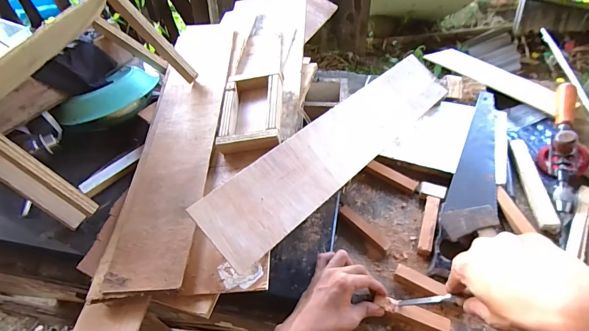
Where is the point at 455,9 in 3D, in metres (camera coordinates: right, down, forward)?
(1.080, -1.048, 2.246)

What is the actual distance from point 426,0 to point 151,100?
2.082 m

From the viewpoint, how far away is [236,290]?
438 millimetres

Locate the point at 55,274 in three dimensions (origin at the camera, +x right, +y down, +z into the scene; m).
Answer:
(-0.402, 0.183, 0.562)

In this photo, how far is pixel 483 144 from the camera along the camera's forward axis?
653 mm

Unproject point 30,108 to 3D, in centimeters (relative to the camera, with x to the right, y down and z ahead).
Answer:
(-49.0, -10.5, 62.0)

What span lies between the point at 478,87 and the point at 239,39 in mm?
559

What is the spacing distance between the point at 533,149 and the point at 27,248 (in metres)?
0.958

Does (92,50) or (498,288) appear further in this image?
(92,50)

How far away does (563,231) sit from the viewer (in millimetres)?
544

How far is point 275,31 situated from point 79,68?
434 millimetres

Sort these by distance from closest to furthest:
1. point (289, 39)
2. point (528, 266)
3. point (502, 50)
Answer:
point (528, 266) → point (289, 39) → point (502, 50)

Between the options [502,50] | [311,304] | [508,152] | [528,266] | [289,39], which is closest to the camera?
[528,266]

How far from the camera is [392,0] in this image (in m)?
2.115

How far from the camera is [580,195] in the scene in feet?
1.896

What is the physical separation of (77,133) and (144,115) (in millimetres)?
133

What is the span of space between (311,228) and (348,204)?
0.318 feet

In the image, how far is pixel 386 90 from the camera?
26.62 inches

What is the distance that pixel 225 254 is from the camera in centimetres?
44.5

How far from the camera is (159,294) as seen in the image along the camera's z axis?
0.450 m

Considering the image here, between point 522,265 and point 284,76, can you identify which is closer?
point 522,265

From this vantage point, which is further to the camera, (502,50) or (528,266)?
(502,50)

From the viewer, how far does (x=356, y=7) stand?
2.271m
